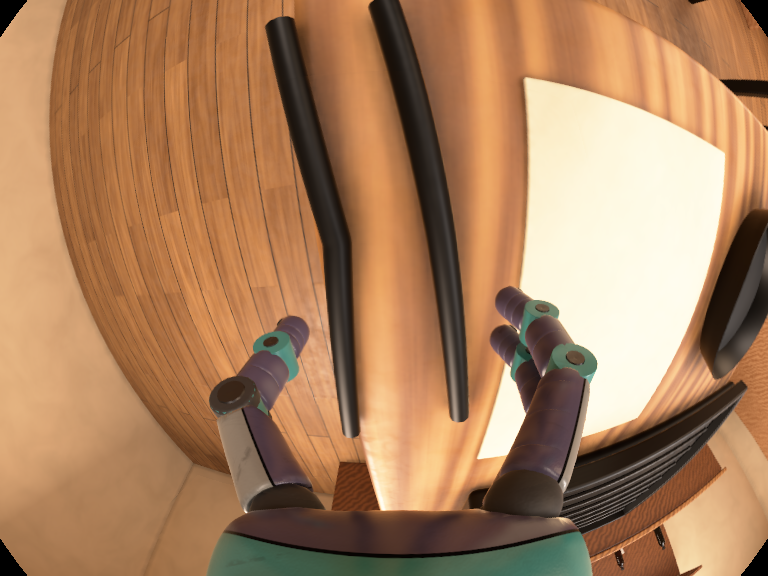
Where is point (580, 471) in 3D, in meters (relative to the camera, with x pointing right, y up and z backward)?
(0.262, -0.245, -0.244)

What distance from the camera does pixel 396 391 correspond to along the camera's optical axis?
0.221m

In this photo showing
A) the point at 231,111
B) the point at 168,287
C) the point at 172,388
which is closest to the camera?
the point at 231,111

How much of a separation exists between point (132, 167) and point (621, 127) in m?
1.538

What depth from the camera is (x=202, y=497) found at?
1697 mm

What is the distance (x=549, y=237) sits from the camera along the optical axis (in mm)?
153

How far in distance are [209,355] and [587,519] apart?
5.761 ft

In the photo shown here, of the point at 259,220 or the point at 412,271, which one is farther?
the point at 259,220

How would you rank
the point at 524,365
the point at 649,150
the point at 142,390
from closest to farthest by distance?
the point at 524,365 → the point at 649,150 → the point at 142,390

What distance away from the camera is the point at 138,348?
1.293 metres

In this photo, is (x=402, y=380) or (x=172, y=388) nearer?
(x=402, y=380)

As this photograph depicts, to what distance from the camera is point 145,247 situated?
0.973 meters

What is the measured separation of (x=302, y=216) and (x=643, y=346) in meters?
0.946

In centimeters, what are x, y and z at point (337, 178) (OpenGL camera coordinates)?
(-2.7, 6.3, -15.0)

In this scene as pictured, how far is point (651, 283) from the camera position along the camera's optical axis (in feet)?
0.525

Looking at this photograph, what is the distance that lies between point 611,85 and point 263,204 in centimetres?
98.4

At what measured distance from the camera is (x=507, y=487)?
0.037 metres

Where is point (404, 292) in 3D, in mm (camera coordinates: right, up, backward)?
(13, -3, -180)

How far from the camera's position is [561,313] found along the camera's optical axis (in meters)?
0.177

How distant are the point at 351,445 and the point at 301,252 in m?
1.211

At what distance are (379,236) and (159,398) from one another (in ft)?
7.799

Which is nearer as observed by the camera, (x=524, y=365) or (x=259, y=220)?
(x=524, y=365)

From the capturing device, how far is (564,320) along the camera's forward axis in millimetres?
179
